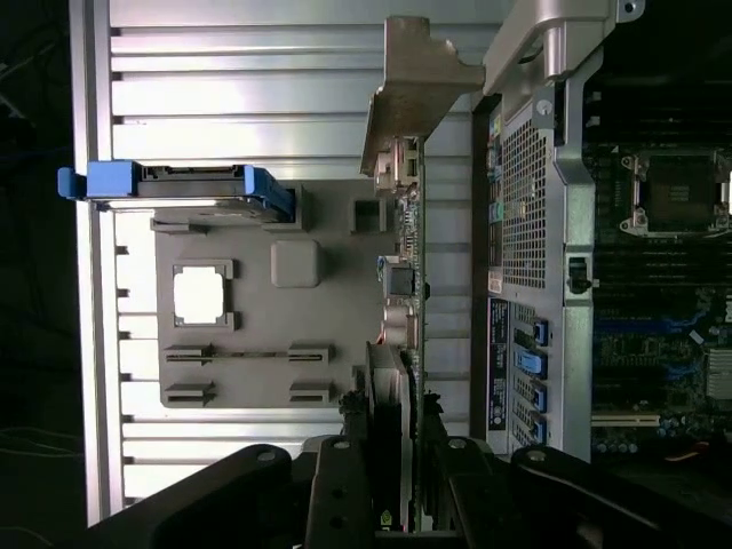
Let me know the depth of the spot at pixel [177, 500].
3.3 in
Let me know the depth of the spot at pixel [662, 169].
15.3 in
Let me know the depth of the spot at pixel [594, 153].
15.3 in
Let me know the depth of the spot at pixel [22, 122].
49.6 in
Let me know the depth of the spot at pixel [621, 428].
15.7 in
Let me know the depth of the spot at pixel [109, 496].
17.0 in
